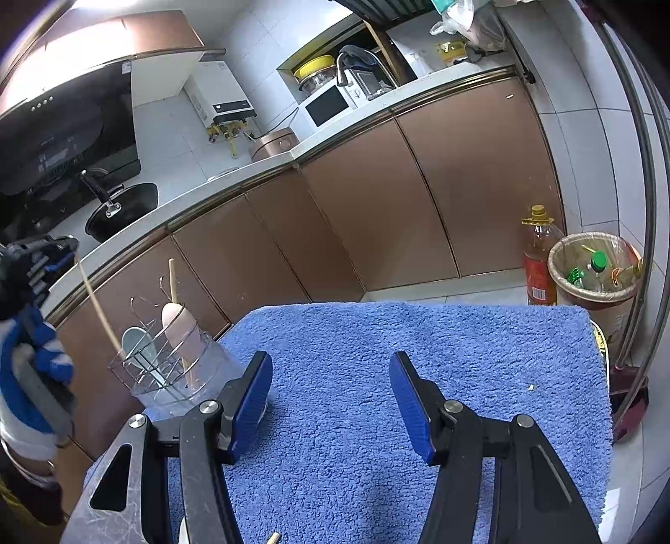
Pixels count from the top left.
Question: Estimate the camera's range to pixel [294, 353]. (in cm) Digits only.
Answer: 31.4

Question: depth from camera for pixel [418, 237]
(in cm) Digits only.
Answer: 89.0

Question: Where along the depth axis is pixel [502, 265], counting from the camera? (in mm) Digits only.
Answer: 764

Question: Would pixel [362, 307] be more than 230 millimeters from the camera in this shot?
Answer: Yep

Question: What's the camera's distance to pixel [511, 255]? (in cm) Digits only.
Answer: 72.5

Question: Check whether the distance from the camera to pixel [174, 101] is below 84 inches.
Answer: Yep

